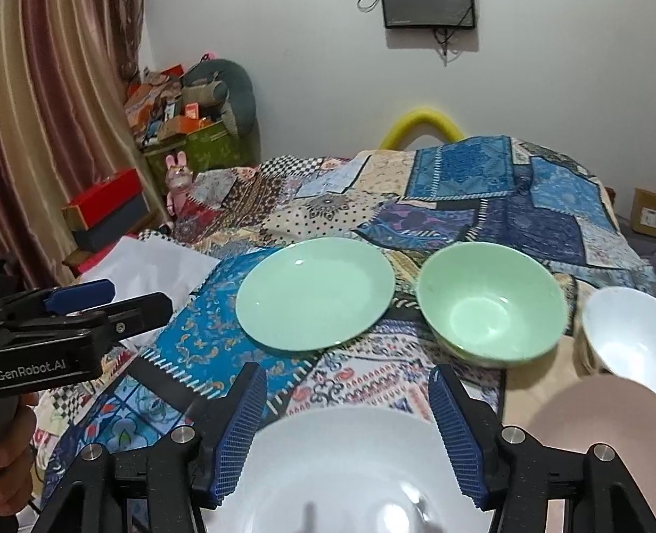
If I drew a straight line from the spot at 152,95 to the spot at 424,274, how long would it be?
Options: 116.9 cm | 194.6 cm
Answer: 194.6 cm
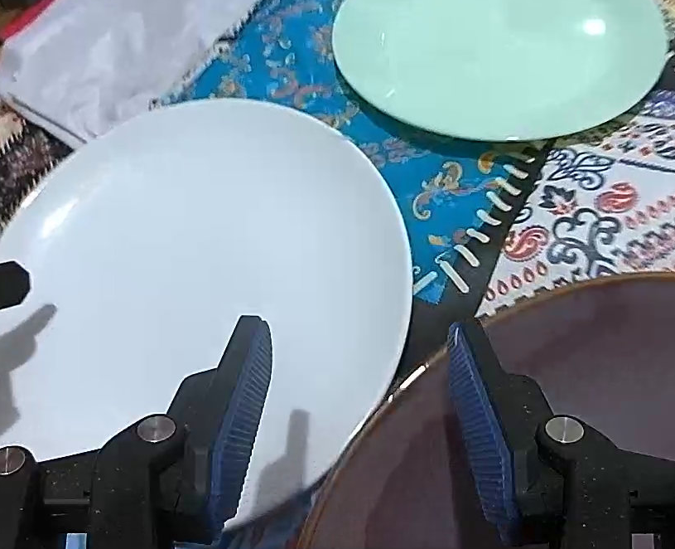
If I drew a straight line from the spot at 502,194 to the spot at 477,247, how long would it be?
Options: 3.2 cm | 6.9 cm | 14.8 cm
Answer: 3.2 cm
